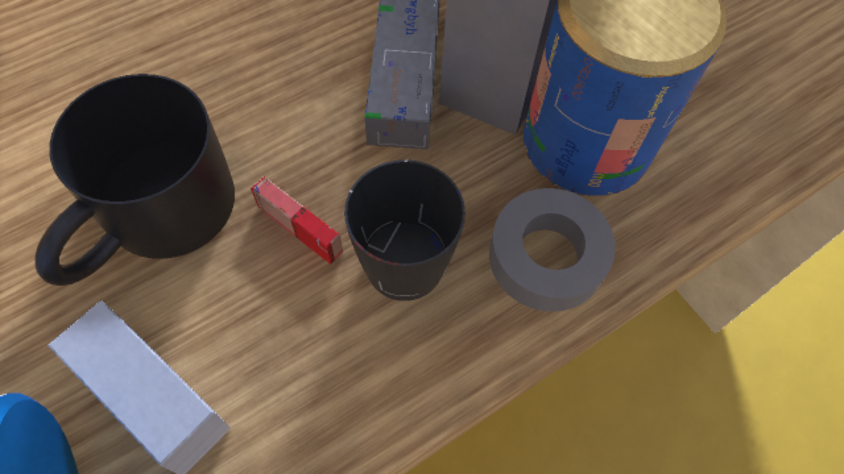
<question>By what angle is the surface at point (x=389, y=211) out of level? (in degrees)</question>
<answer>82</answer>
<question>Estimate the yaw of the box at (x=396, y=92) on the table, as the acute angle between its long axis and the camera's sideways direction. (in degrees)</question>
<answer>86</answer>
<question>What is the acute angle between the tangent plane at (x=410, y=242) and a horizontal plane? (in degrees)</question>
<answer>0</answer>
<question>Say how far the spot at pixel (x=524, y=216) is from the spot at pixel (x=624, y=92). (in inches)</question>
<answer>3.3</answer>
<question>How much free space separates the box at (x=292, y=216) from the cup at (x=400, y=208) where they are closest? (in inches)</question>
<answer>0.4</answer>
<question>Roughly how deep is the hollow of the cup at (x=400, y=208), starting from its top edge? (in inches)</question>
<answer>2.0</answer>
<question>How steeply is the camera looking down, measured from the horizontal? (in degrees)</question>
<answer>64</answer>
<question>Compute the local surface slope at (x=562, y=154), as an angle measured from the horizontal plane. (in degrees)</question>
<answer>90</answer>
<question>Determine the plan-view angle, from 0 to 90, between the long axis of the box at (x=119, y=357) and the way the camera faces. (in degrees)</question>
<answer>51</answer>
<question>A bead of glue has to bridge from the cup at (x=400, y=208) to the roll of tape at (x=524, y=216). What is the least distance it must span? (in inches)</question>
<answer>0.8</answer>
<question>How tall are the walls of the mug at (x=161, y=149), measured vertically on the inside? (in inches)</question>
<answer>2.2</answer>
